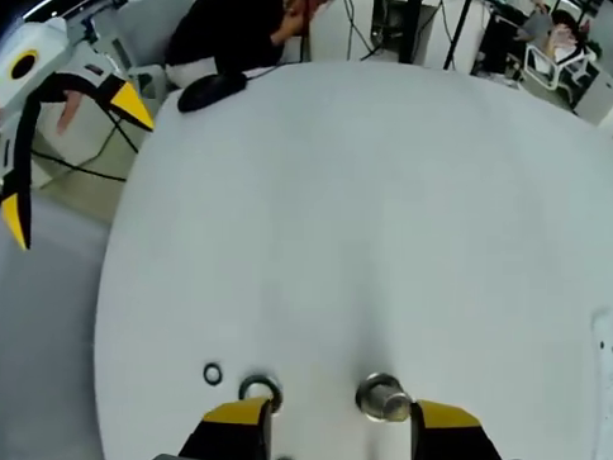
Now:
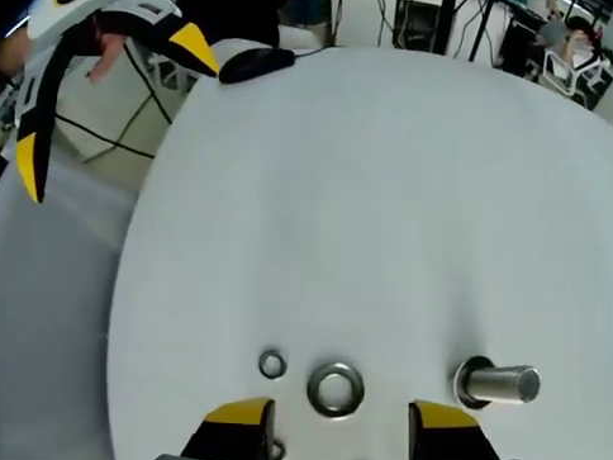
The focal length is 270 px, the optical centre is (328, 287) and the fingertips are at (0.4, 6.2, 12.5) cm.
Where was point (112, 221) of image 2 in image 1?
[90, 250]
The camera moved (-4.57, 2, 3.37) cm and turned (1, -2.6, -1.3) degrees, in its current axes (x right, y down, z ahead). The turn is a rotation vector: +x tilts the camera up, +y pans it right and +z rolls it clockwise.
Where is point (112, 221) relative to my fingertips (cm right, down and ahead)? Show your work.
In image 1: (90, 250)
Lens distortion: too large to triangulate
Estimated depth ≈ 20.0 cm
Right of the camera ≈ -21.8 cm
Down from the camera ≈ -6.7 cm
From the fingertips = (right, down, depth) - fingertips = (-21.8, -6.7, 20.0) - (0.4, 6.2, 12.5) = (-22.2, -12.9, 7.5) cm
Between the fingers? no
